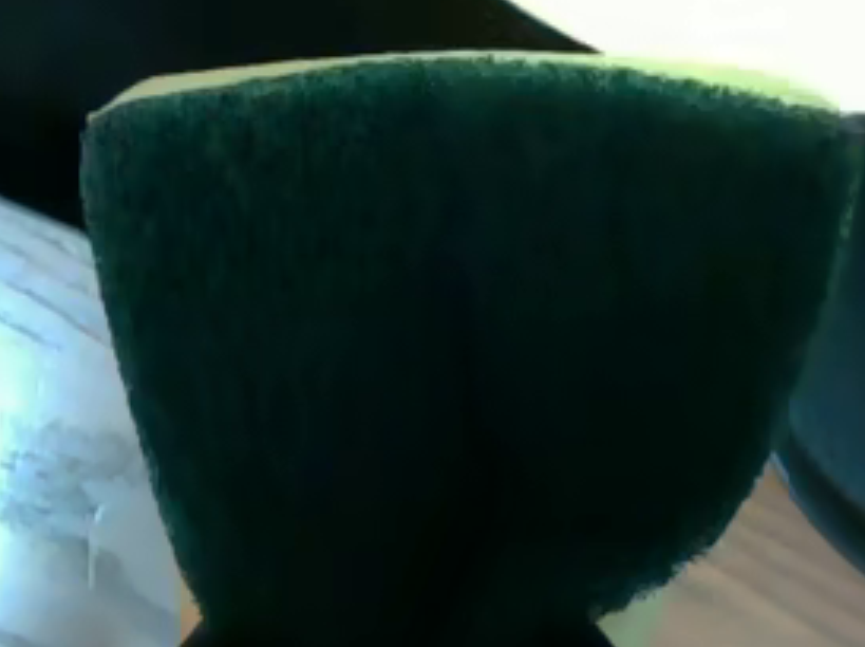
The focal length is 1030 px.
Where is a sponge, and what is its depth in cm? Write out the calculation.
Location: (464, 261)
Endpoints: (140, 428), (757, 473)
Size in the image = √((757 − 140)² + (473 − 428)²) = 619 px
Real size ≈ 5.0 cm
Depth = focal length × real size / size in the image = 1030 × 5.0 / 619 = 8.3 cm
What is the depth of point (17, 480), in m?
0.26
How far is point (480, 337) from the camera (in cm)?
7.9
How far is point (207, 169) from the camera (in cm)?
7.5
